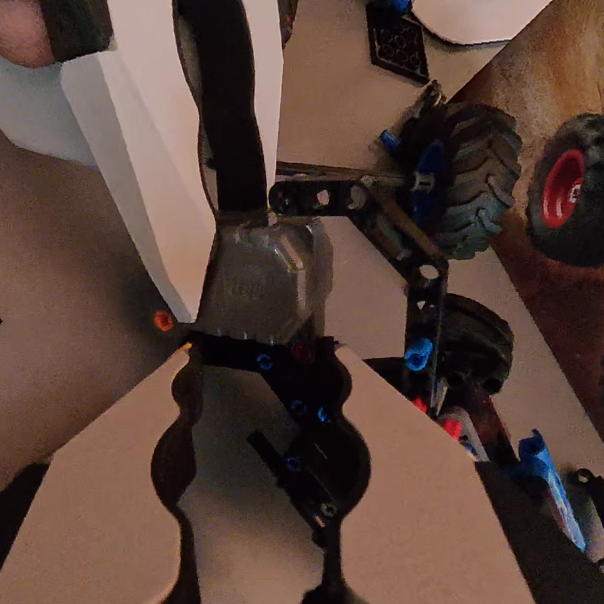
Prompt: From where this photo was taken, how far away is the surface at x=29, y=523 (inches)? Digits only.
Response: 2.9

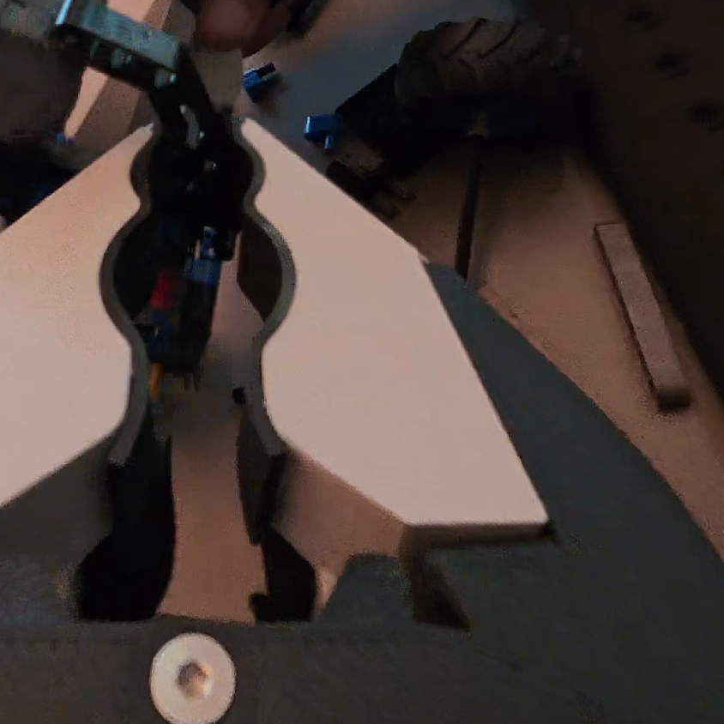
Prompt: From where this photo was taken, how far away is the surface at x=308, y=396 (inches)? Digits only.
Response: 3.1

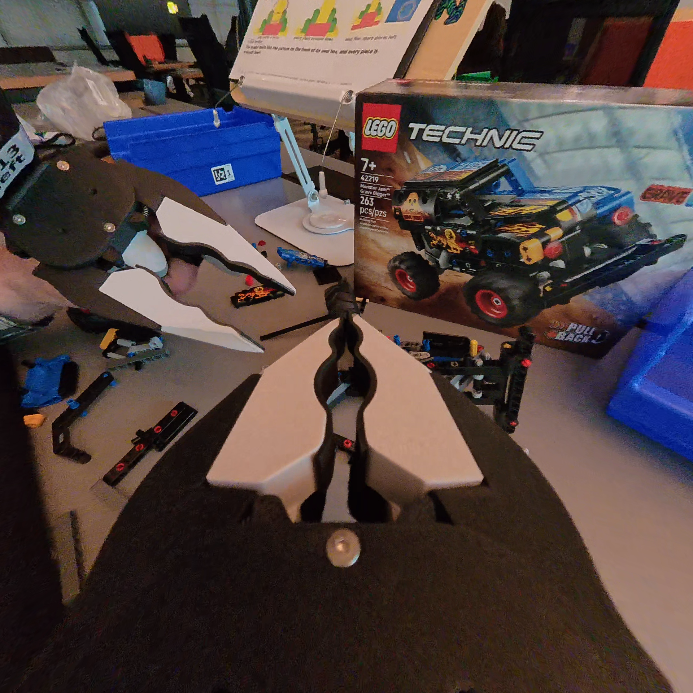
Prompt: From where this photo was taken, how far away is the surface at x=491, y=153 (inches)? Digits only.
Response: 8.1

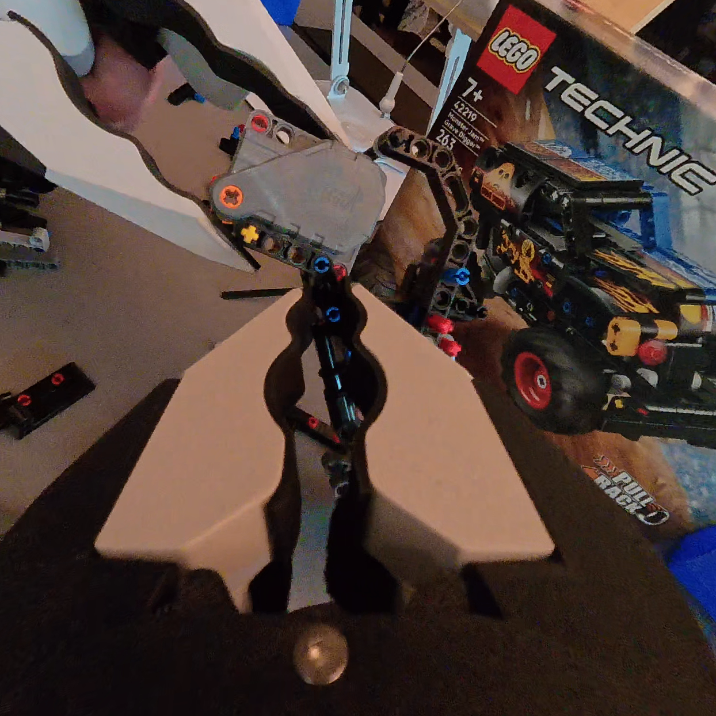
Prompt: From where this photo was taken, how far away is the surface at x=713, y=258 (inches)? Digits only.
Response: 8.5

